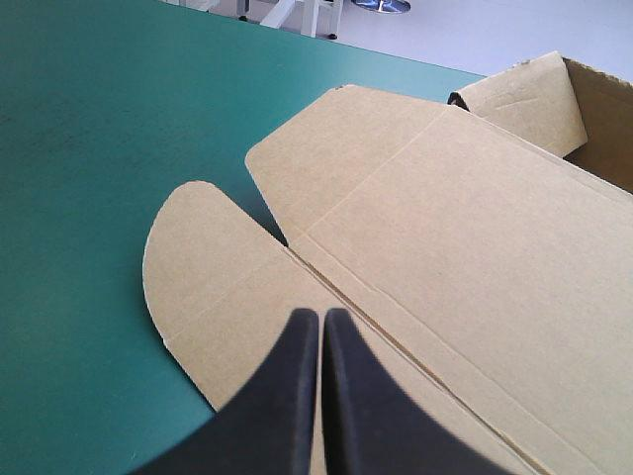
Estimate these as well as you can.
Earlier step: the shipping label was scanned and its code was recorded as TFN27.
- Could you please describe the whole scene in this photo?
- Brown cardboard with several flaps lies open on a dark green surface. Two dark gripper fingers reach up from the bottom edge of the view. Beyond the surface, a pale floor and some metal legs can be seen at the top.
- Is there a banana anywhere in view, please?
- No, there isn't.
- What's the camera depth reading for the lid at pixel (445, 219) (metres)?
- About 0.332 m
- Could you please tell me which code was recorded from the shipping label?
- The recorded code was TFN27.
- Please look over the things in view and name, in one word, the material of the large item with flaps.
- Cardboard
